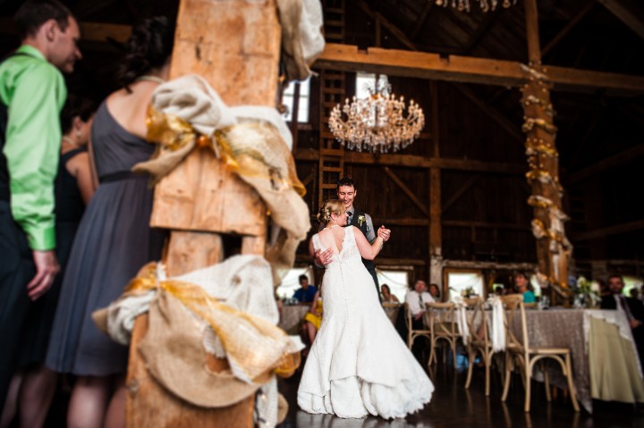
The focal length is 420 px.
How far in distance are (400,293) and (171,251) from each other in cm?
1147

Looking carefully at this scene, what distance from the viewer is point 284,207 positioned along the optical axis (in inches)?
40.4

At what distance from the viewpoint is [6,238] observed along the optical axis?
1.26m

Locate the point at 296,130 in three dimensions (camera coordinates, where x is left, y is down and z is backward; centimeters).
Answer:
(64, -212, -1065)

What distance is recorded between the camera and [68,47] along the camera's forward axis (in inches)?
56.2

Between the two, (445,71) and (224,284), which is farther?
(445,71)

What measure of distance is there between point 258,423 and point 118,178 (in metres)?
0.80

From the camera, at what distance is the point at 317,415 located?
2.89m

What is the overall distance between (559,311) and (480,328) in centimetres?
166

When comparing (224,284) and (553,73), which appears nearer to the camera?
(224,284)

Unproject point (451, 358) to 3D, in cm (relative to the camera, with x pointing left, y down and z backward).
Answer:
(-238, 267, -777)

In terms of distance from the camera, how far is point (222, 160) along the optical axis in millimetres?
1019

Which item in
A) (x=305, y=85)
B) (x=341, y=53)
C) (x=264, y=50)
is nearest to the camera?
(x=264, y=50)

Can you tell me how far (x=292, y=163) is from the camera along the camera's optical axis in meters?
1.16

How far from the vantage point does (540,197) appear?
5828 millimetres

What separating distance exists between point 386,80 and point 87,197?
11.7 meters

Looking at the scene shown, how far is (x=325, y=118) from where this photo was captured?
998 cm

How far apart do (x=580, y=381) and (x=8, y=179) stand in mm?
4193

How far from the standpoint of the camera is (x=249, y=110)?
1022mm

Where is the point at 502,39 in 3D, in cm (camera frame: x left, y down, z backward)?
(-434, -420, -1015)

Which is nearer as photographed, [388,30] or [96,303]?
[96,303]

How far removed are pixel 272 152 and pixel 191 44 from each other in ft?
1.16

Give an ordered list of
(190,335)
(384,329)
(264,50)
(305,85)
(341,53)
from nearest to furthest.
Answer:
(190,335) → (264,50) → (384,329) → (341,53) → (305,85)
